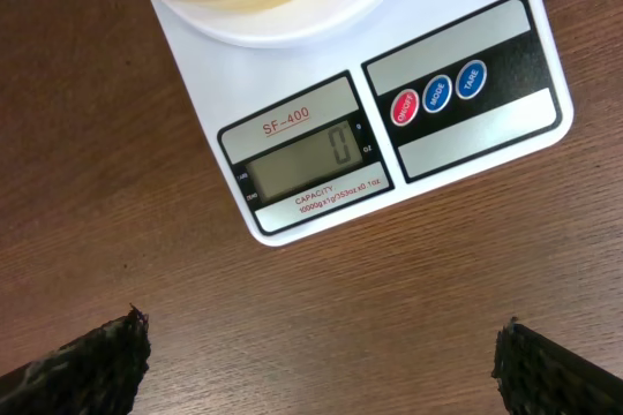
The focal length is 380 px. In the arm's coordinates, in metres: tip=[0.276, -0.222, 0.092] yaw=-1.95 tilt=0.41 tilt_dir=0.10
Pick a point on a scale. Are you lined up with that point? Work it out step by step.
Scale: at (362, 107)
Where the gripper would land: (364, 256)
Gap right in the picture ≈ 0.001 m
Gap up in the picture ≈ 0.071 m
Picture right, in the arm's axes = (cos(yaw), sin(yaw)) = (cos(-1.95), sin(-1.95)) = (-0.370, -0.929)
Picture up, in the arm's axes = (-sin(yaw), cos(yaw)) = (0.929, -0.370)
Move = gap right · picture right + gap up · picture up = 0.001 · (-0.370, -0.929) + 0.071 · (0.929, -0.370) = (0.066, -0.027) m
Goal = tip + move = (0.276, -0.222) + (0.066, -0.027) = (0.342, -0.249) m
Length of the move = √(0.066² + (-0.027)²) = 0.071 m
Lined up (within 0.02 m)? 0.071 ≥ 0.02, so no
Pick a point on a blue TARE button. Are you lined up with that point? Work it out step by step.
Blue TARE button: at (472, 75)
Where the gripper would land: (364, 256)
Gap right in the picture ≈ 0.046 m
Gap up in the picture ≈ 0.083 m
Picture right, in the arm's axes = (cos(yaw), sin(yaw)) = (cos(-1.95), sin(-1.95)) = (-0.370, -0.929)
Picture up, in the arm's axes = (-sin(yaw), cos(yaw)) = (0.929, -0.370)
Move = gap right · picture right + gap up · picture up = 0.046 · (-0.370, -0.929) + 0.083 · (0.929, -0.370) = (0.060, -0.073) m
Goal = tip + move = (0.276, -0.222) + (0.060, -0.073) = (0.336, -0.295) m
Length of the move = √(0.060² + (-0.073)²) = 0.094 m
Lined up (within 0.02 m)? 0.094 ≥ 0.02, so no
